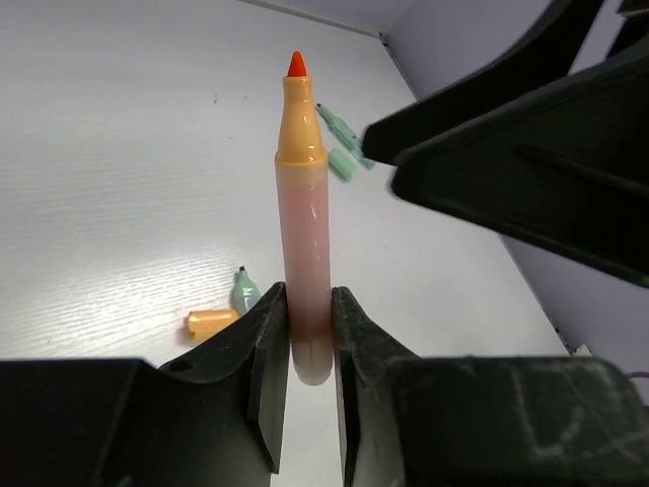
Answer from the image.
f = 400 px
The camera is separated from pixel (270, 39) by 0.565 m.
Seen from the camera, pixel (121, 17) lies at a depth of 0.421 m.
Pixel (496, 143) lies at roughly 0.104 m from the camera.
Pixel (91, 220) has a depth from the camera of 0.309 m.
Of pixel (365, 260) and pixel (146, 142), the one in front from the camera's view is pixel (146, 142).
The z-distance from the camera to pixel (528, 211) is 0.108 m.
